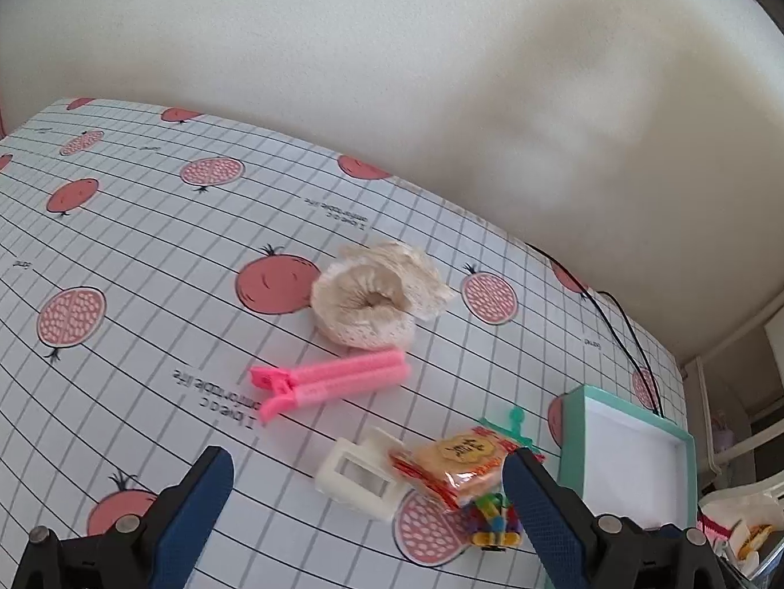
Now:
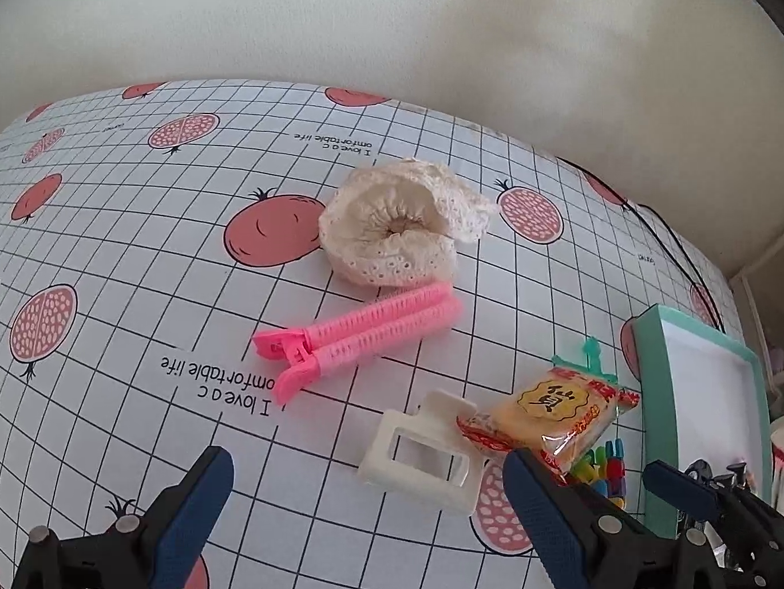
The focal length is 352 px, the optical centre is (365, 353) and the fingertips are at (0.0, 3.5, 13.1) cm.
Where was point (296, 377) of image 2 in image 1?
[278, 405]
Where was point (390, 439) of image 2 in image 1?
[338, 460]
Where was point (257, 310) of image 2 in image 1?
[254, 347]
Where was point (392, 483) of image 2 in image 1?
[338, 493]
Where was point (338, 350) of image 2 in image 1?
[311, 390]
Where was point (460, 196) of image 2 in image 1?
[423, 284]
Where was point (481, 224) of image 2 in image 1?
[438, 307]
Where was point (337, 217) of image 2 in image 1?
[327, 285]
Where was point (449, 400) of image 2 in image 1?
[385, 438]
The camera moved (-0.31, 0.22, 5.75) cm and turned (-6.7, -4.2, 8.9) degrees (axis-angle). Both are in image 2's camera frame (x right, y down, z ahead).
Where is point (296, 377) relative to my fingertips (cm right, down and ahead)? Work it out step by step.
Match in image 1: (278, 405)
Lens distortion: too large to triangulate
Depth ≈ 14.9 cm
Right of the camera = (x − centre x) × depth / focal length = (296 − 365) × 14.9 / 352 = -2.9 cm
Down from the camera = (y − centre y) × depth / focal length = (377 − 353) × 14.9 / 352 = 1.0 cm
From the fingertips = (right, down, depth) − fingertips = (-2.9, 1.0, 14.9) − (0.0, 3.5, 13.1) = (-2.9, -2.5, 1.8) cm
Would the fingertips close on that exact spot? no
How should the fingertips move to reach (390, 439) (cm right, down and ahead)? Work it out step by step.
Match in image 1: (338, 460)
Lens distortion: too large to triangulate
Depth ≈ 13.7 cm
Right of the camera = (x − centre x) × depth / focal length = (390 − 365) × 13.7 / 352 = 1.0 cm
Down from the camera = (y − centre y) × depth / focal length = (439 − 353) × 13.7 / 352 = 3.3 cm
From the fingertips = (right, down, depth) − fingertips = (1.0, 3.3, 13.7) − (0.0, 3.5, 13.1) = (1.0, -0.2, 0.6) cm
Would the fingertips close on that exact spot? maybe
